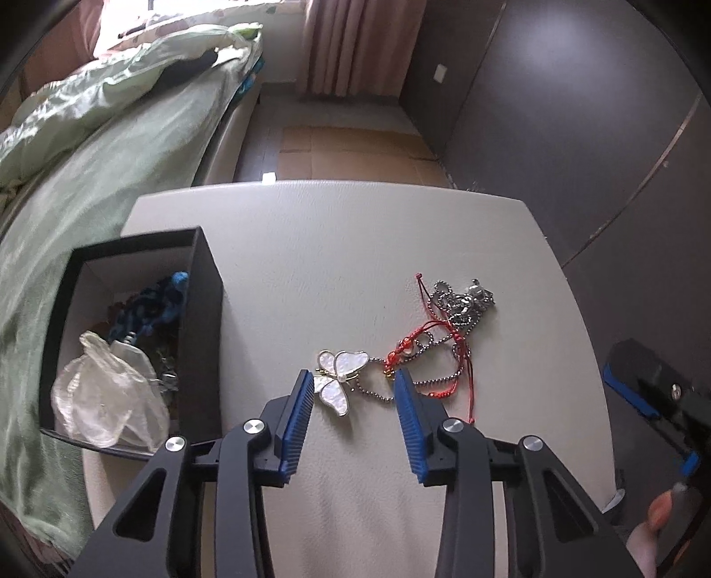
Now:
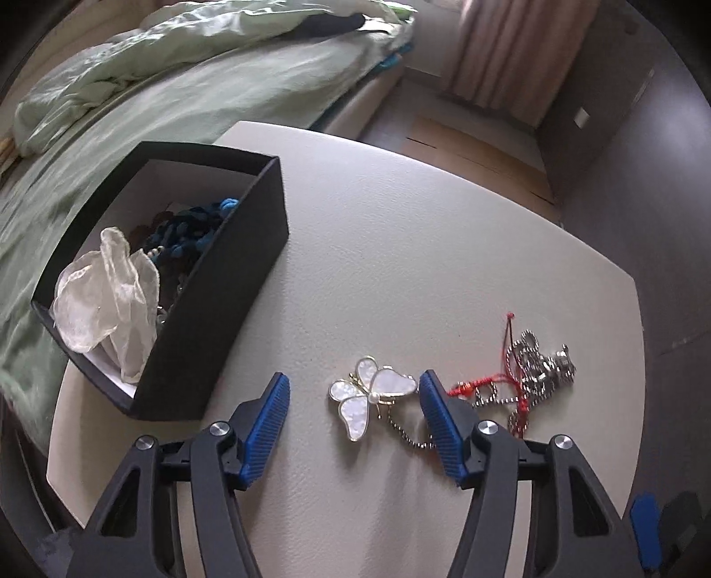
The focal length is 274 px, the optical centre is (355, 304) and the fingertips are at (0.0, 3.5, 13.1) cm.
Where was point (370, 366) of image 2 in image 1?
[328, 357]
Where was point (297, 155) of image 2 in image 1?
[203, 215]
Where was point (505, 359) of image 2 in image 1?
[427, 309]
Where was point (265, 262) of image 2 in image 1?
[216, 311]
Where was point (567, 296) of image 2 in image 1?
[463, 240]
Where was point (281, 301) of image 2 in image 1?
[238, 338]
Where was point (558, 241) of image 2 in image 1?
[440, 199]
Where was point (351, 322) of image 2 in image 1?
[299, 330]
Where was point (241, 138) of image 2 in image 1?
[147, 215]
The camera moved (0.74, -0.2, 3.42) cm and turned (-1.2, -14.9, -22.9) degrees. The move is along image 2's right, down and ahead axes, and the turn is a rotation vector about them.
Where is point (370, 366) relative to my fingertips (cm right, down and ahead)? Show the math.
In image 1: (328, 357)
Lens distortion: too large to triangulate
Depth by eye ≈ 13.1 cm
Right of the camera = (x - centre x) · depth / focal length = (370 - 355) · 13.1 / 274 = 0.7 cm
Down from the camera = (y - centre y) · depth / focal length = (366 - 304) · 13.1 / 274 = 3.0 cm
Offset = (right, down, depth) - fingertips = (0.7, 3.0, 13.1) - (0.0, 3.5, 13.1) = (0.7, -0.5, 0.0) cm
Between the fingers? yes
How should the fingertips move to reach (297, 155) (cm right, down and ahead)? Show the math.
In image 1: (203, 215)
Lens distortion: too large to triangulate
Depth by eye ≈ 18.6 cm
Right of the camera ≈ -4.5 cm
Down from the camera ≈ -11.5 cm
Offset = (right, down, depth) - fingertips = (-4.5, -11.5, 18.6) - (0.0, 3.5, 13.1) = (-4.5, -15.0, 5.5) cm
Between the fingers? no
